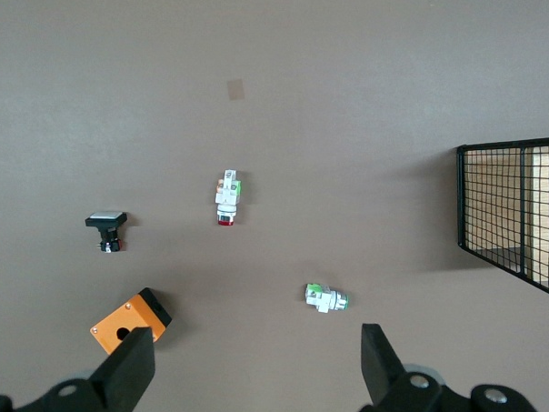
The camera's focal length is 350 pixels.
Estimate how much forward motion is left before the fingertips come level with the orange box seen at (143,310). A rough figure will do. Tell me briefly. The orange box is 350 mm ahead.
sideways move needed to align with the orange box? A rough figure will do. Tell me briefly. 198 mm left, approximately.
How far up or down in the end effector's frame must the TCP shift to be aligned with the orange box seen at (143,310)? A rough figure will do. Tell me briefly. Go 134 mm down.
